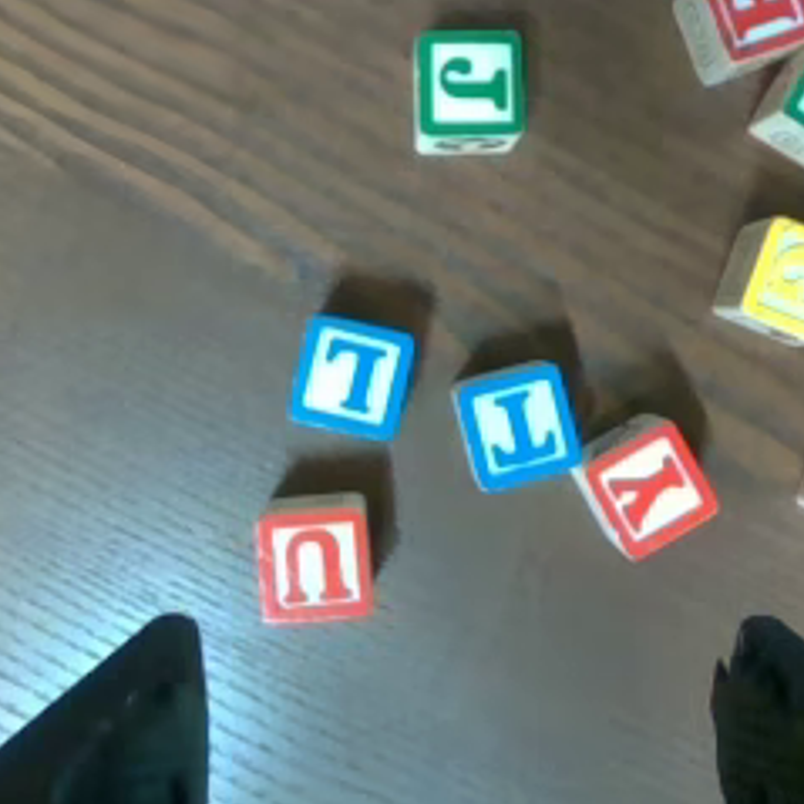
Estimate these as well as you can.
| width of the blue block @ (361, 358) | 31mm |
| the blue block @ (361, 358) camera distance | 306mm |
